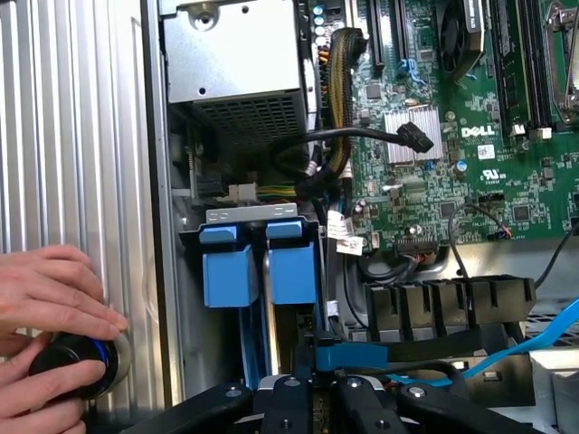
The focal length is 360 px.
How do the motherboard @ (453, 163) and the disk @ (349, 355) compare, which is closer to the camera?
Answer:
Between the motherboard @ (453, 163) and the disk @ (349, 355), the one closer to the camera is the disk.
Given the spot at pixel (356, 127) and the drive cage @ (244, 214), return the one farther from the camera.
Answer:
Between the spot at pixel (356, 127) and the drive cage @ (244, 214), the object deeper in the scene is the spot at pixel (356, 127).
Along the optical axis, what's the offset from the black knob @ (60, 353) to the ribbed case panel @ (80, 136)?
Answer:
The ribbed case panel @ (80, 136) is more remote from the camera than the black knob @ (60, 353) by 0.068 m.
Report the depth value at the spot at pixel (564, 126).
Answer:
From the lens, the spot at pixel (564, 126) is about 0.291 m away.
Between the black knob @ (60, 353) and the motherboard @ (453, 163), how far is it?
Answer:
The direct distance between the motherboard @ (453, 163) and the black knob @ (60, 353) works out to 0.362 m.
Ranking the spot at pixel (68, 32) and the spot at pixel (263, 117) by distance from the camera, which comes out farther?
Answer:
Between the spot at pixel (68, 32) and the spot at pixel (263, 117), the more distant from the lens is the spot at pixel (68, 32).
